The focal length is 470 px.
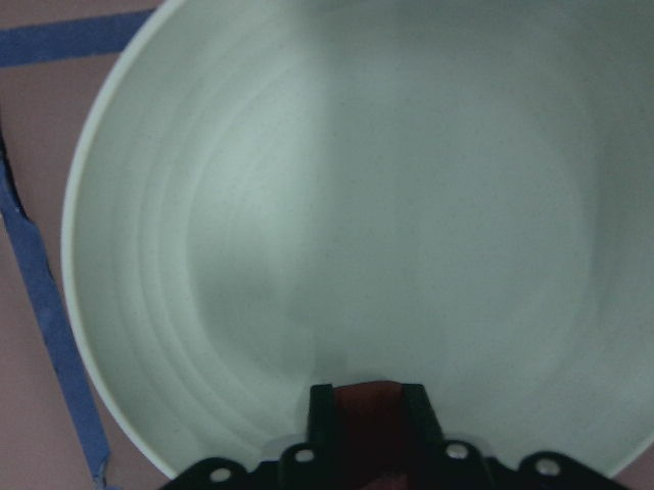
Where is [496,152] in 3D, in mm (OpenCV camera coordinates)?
(52, -30, 148)

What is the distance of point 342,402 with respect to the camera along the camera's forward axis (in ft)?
0.472

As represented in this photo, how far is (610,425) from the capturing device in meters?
0.165

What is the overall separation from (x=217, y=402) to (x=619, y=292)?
143 millimetres

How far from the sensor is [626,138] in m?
0.144

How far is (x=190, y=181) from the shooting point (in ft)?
0.463

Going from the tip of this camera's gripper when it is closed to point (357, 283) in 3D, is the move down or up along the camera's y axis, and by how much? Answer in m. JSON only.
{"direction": "up", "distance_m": 0.045}

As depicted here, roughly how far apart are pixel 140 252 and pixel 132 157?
2.9 cm

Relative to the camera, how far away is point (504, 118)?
14.5 cm

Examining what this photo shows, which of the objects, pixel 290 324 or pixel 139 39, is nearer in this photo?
pixel 139 39

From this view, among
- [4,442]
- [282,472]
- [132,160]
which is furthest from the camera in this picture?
[4,442]

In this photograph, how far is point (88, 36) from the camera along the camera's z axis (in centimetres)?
13.4

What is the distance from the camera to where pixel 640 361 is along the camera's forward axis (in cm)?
16.1

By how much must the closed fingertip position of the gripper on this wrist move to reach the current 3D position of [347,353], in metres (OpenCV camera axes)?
(-0.006, -0.019, 0.008)

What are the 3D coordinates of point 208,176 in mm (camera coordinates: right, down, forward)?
(-36, -21, 142)

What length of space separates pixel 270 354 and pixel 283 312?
1.6cm

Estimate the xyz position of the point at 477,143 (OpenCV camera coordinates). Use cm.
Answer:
(4.6, -3.2, 14.7)

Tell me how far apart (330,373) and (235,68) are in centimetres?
10.6

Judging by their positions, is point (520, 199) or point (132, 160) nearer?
point (132, 160)

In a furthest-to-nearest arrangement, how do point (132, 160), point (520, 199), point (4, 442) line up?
point (4, 442), point (520, 199), point (132, 160)

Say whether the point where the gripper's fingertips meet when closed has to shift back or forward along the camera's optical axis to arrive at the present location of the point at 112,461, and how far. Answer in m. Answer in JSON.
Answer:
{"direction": "forward", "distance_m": 0.020}

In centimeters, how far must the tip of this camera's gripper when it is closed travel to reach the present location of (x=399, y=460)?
3.7

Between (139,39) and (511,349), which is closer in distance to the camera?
(139,39)

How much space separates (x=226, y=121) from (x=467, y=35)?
73mm

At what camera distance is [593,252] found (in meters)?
0.160

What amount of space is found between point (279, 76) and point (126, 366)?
9.8 centimetres

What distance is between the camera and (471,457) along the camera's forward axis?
10.8cm
